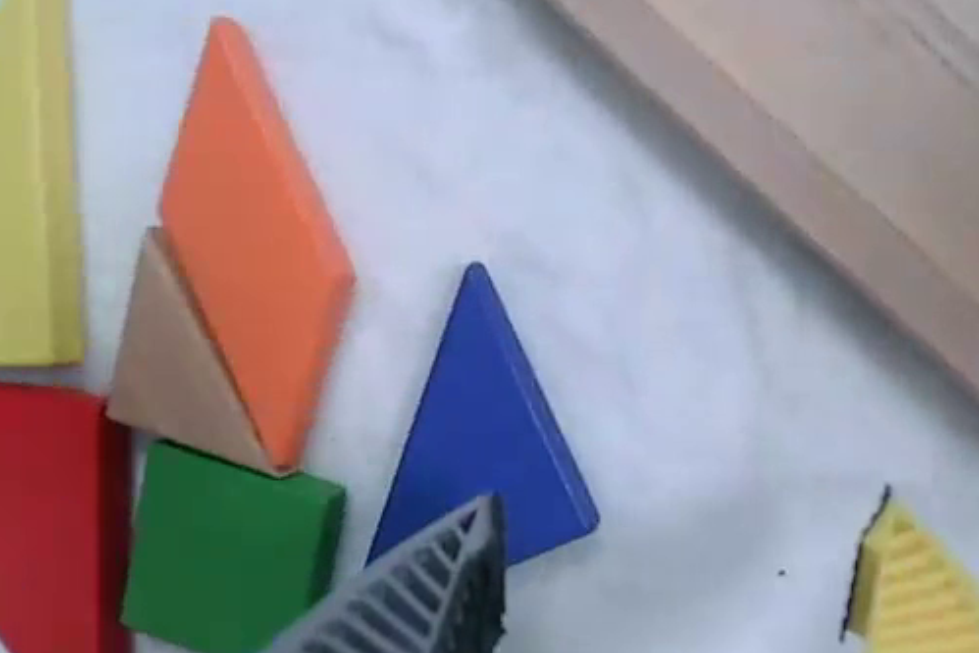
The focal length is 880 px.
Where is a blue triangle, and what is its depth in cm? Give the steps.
Pixel: (485, 428)
Edges: (417, 411), (578, 467)
Apparent span = sqrt((578 - 417)^2 + (467 - 411)^2) = 170 px
Actual span: about 2.8 cm
Distance = focal length * actual span / apparent span = 880 * 2.8 / 170 = 14.5 cm
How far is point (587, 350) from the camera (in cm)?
14.7
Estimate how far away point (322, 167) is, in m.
0.153
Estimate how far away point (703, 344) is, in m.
0.143
